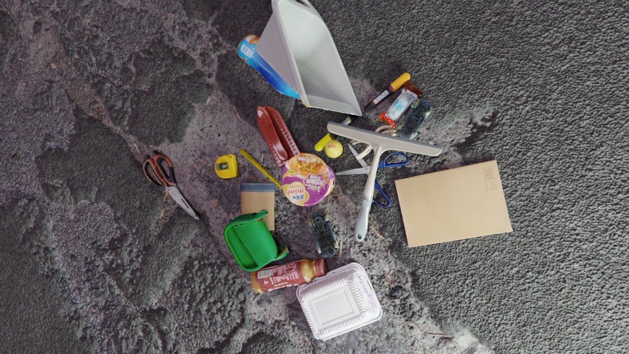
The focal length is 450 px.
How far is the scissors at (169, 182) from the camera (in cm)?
114.6
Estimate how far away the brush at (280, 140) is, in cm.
103.5
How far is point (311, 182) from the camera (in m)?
0.944
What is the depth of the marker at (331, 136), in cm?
102.1
